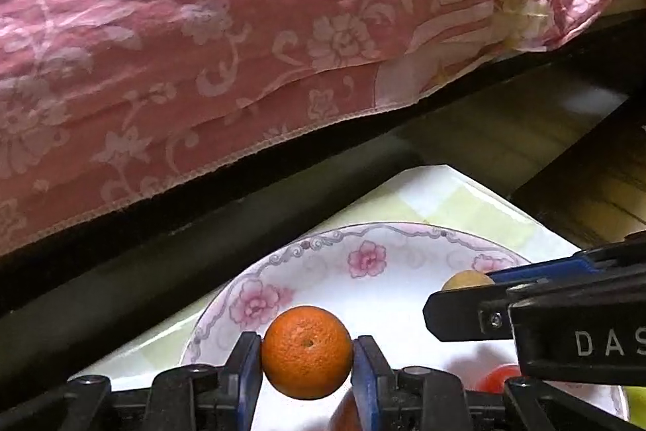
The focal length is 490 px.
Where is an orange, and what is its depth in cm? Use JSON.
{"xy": [308, 351], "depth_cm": 14.3}
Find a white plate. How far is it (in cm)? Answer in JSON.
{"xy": [374, 274], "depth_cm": 23.4}
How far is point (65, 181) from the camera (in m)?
0.182
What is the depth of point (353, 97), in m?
0.256
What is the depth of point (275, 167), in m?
0.243
